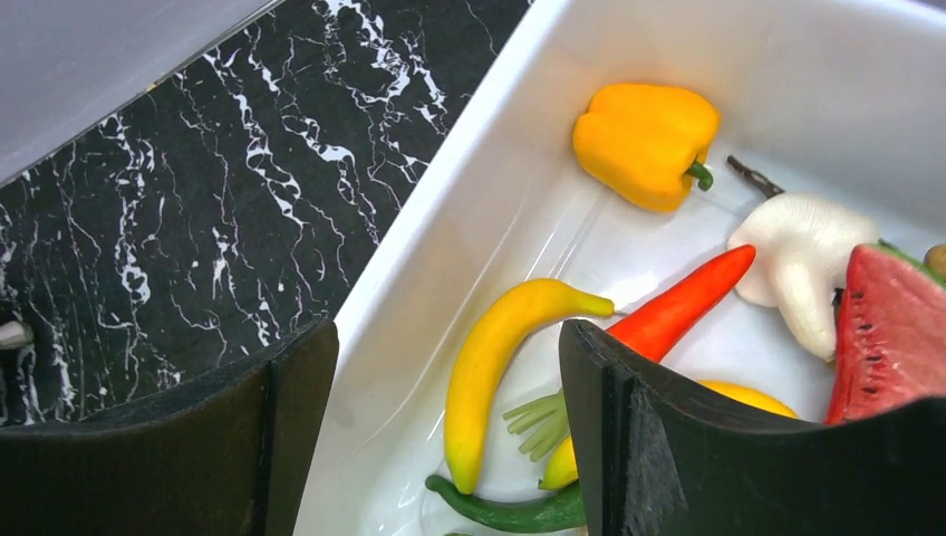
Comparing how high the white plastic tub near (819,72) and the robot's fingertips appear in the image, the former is higher.
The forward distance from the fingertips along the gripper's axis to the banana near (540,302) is 10.6 centimetres.
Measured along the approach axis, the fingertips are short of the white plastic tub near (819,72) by 14.5 centimetres.
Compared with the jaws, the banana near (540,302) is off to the right.
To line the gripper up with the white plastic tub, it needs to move 18.4 centimetres to the right.
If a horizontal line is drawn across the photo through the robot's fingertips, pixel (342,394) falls below it.
